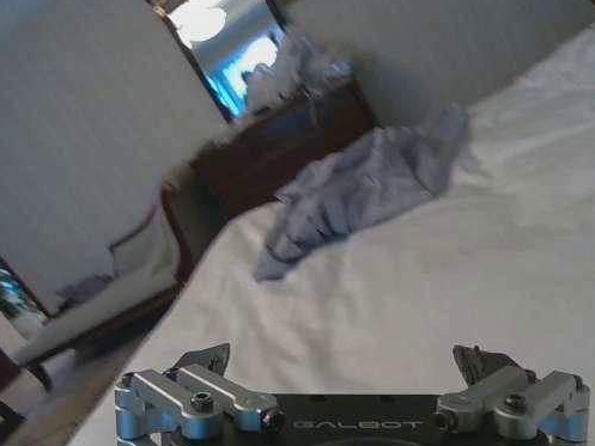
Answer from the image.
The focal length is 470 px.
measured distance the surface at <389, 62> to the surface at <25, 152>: 2830 millimetres.
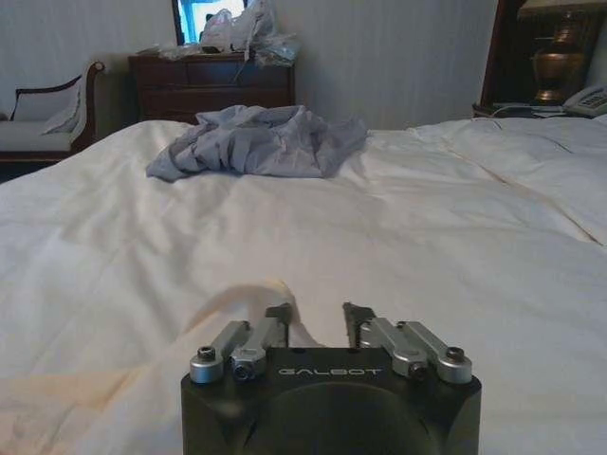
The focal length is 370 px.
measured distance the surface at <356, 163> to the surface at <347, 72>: 2481 millimetres.
